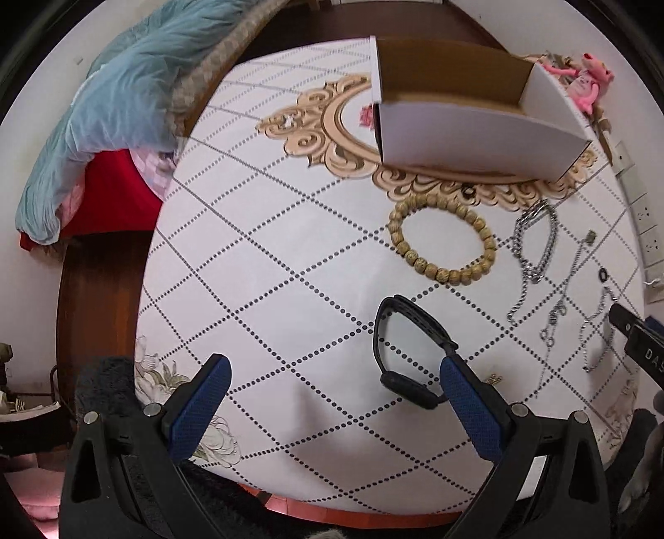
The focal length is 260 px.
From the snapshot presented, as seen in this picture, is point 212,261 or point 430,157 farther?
point 212,261

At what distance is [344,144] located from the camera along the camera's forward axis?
214mm

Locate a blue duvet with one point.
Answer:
(112,104)

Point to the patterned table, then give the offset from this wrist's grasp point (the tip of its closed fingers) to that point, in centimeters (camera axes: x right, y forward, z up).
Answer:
(257,257), offset (-6.3, 7.4, 5.5)

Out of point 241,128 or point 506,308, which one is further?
point 241,128

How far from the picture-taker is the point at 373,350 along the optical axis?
0.17 metres

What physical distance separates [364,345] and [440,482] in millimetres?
130

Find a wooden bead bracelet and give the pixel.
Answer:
(443,239)

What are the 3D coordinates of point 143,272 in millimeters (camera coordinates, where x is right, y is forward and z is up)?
(-757, 808, 36)

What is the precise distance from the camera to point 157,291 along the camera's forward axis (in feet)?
0.73

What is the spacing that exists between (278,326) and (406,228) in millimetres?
122

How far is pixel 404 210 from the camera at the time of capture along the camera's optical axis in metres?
0.18

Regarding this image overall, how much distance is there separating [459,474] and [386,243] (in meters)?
0.19

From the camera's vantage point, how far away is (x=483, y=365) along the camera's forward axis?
0.500 feet

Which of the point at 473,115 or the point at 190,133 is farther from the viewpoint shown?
the point at 190,133

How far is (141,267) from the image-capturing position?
81.5cm

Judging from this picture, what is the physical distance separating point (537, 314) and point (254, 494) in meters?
0.29

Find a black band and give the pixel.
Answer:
(409,353)

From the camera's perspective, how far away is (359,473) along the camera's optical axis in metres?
0.15

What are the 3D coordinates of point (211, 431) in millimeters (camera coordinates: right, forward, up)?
(-109, 181, -135)

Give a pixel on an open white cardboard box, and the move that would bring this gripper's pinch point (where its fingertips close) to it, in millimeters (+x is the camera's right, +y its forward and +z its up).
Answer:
(477, 137), offset (107, 14, 142)

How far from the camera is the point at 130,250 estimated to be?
0.85 metres
